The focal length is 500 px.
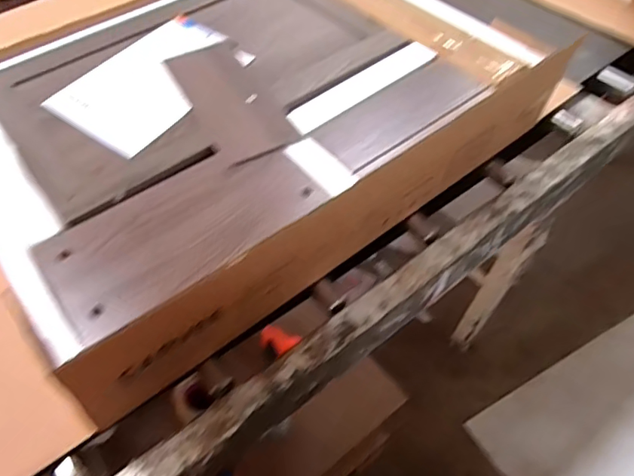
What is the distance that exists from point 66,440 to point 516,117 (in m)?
0.79

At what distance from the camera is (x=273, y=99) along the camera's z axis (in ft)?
2.51

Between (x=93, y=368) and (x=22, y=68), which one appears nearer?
(x=93, y=368)

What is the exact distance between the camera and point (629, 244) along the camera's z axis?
180.3 centimetres

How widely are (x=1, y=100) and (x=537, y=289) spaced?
1581 mm

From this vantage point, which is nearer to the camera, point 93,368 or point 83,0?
point 93,368

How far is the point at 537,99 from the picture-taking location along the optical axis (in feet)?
2.75

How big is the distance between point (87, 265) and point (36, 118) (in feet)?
0.96

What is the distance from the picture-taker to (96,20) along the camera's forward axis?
872mm

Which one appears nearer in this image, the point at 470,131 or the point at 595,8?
the point at 470,131

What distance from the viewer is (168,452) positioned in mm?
603

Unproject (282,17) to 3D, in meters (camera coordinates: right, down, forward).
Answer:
(-0.066, -0.406, 0.901)

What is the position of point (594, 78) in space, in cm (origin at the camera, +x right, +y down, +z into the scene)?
(54.6, -31.9, 102.9)

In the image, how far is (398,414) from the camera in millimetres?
1338

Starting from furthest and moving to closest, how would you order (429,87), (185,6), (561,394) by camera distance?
(561,394) → (185,6) → (429,87)

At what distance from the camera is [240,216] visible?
0.64 meters

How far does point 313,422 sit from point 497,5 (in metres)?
1.09

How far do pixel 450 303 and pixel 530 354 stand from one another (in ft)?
0.81

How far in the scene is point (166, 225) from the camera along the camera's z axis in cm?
62.5

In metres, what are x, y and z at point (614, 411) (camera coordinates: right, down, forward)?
(0.774, 0.450, 1.421)

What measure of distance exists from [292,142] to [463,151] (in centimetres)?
25.5

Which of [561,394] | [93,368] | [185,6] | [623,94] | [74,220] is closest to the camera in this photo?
[93,368]

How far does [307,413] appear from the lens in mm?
1184
